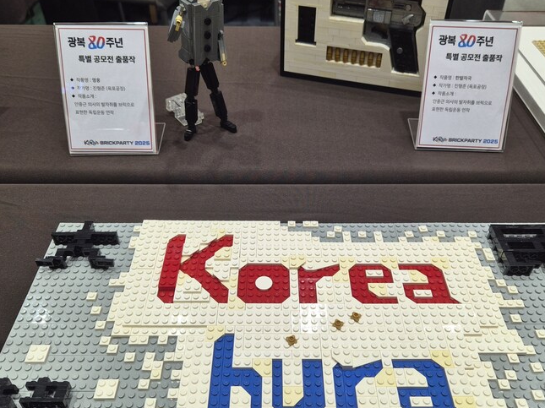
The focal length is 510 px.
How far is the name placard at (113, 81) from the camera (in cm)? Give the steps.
Endpoints: (106, 24), (106, 154)
Actual size ≈ 16.0 cm
Apparent size = 154 - 24 = 130 px
Distance from the camera = focal length * actual size / apparent size = 510 * 16.0 / 130 = 62.8 cm
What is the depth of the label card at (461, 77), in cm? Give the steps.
Endpoints: (478, 20), (461, 150)
Actual size ≈ 16.2 cm
Apparent size = sqrt((478 - 461)^2 + (150 - 20)^2) = 131 px
Distance from the camera = focal length * actual size / apparent size = 510 * 16.2 / 131 = 63.1 cm
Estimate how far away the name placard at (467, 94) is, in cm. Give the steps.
Endpoints: (476, 20), (459, 150)
Actual size ≈ 16.1 cm
Apparent size = sqrt((476 - 459)^2 + (150 - 20)^2) = 131 px
Distance from the camera = focal length * actual size / apparent size = 510 * 16.1 / 131 = 62.7 cm
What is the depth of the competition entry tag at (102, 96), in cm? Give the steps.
Endpoints: (108, 23), (108, 155)
Actual size ≈ 16.2 cm
Apparent size = 155 - 23 = 132 px
Distance from the camera = focal length * actual size / apparent size = 510 * 16.2 / 132 = 62.6 cm
